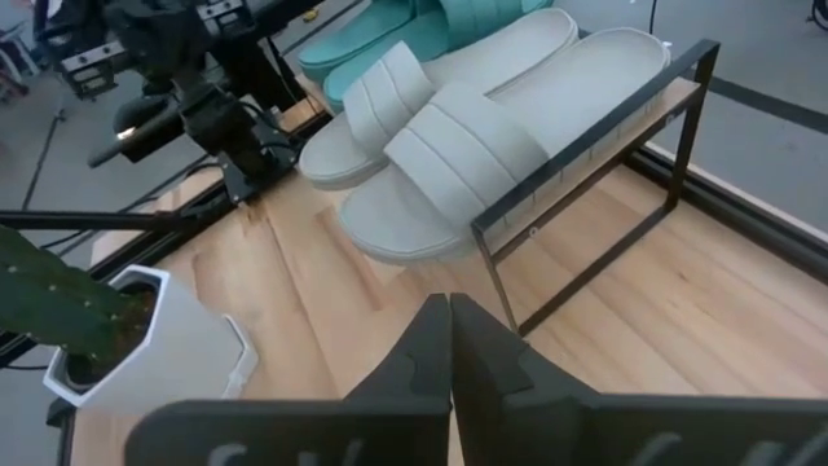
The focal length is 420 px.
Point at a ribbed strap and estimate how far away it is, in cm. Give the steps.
Location: (461, 149)
Edges: (421, 192), (505, 114)
Span in the image = √((505 − 421)² + (192 − 114)²) = 115 px
Real span ≈ 6.9 cm
Depth = focal length × real span ÷ span in the image = 420 × 6.9 ÷ 115 = 25.2 cm
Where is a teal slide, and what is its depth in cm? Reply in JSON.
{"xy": [446, 23], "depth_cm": 43.0}
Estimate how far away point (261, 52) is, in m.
0.886
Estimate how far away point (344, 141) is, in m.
0.367
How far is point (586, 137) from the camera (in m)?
0.267
